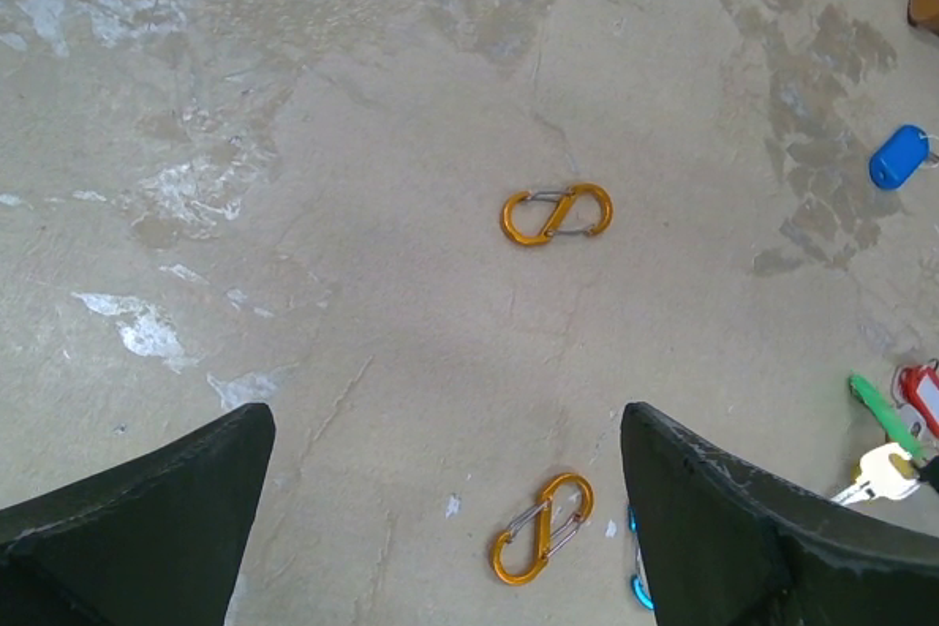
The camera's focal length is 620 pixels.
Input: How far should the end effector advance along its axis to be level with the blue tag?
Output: 20.9 cm.
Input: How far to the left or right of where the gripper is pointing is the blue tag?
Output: 24.5 cm to the right.
